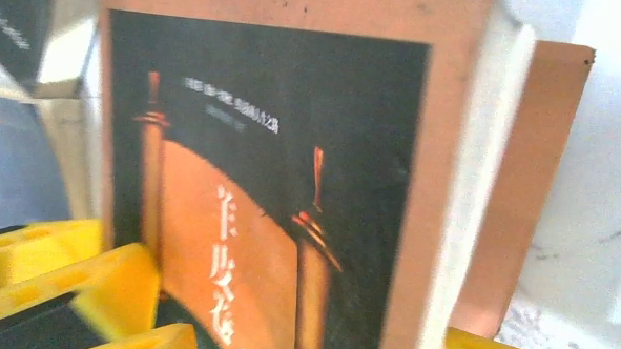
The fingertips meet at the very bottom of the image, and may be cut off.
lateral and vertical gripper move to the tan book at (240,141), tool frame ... 2 centimetres left and 4 centimetres up.
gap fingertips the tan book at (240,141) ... 5 centimetres.
